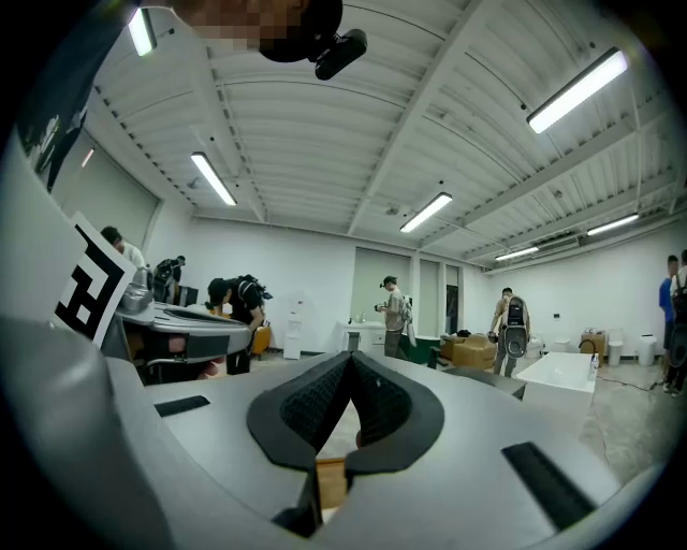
Operator: Estimate the distance between the camera and the spot at pixel (254, 235). In cm, please.
Robot: 319 cm.
Operator: Estimate the distance between the camera and the spot at pixel (281, 338). In cm, please.
Robot: 298 cm.
Operator: Estimate the distance between the camera and the spot at pixel (350, 348). In cm, please.
Robot: 291 cm.
Operator: Estimate the distance between the camera and the spot at pixel (221, 264). In cm, please.
Robot: 292 cm.
Operator: Estimate the distance between the camera and the spot at pixel (324, 228). In cm, please.
Robot: 337 cm.
Operator: Estimate the distance between the camera and the spot at pixel (266, 198). In cm, please.
Robot: 262 cm.
Operator: Judge whether the spot at pixel (474, 235) lies more than 700 cm away from the camera.
Robot: No.
